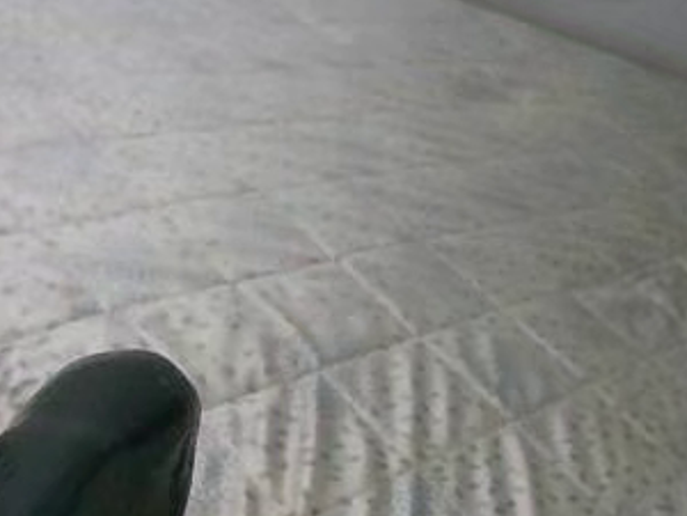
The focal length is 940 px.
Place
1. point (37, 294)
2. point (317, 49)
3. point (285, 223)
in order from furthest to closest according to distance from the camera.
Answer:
point (317, 49)
point (285, 223)
point (37, 294)

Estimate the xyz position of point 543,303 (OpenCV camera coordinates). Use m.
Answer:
(0.175, 0.040, 0.794)

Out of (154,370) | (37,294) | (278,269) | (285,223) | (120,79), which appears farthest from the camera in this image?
(120,79)

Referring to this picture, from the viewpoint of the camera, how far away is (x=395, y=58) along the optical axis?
111.8 centimetres

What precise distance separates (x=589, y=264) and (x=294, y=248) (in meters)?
0.301

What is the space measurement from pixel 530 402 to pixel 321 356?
0.163 meters

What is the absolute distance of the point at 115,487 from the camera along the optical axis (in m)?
0.080

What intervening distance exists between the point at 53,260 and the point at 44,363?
10.1cm

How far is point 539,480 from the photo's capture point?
61.6cm

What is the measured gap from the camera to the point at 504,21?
1.344 m

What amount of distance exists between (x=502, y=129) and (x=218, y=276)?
1.574 ft

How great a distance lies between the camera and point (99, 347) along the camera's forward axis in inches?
23.83

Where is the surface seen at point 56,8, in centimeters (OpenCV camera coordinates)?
(-27.6, -24.0, 95.3)

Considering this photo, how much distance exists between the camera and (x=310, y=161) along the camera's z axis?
2.837 feet

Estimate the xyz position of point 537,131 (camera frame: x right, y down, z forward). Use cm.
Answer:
(22.7, -14.7, 108.0)

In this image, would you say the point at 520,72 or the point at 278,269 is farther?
the point at 520,72

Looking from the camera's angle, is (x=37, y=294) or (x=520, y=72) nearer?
(x=37, y=294)

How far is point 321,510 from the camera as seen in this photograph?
545 millimetres

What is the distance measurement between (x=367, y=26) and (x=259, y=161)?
40.0 centimetres

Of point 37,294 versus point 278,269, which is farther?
point 278,269

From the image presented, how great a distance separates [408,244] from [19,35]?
15.97 inches

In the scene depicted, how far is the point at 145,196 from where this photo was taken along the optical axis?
0.748 meters

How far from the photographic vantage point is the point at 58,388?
92 mm
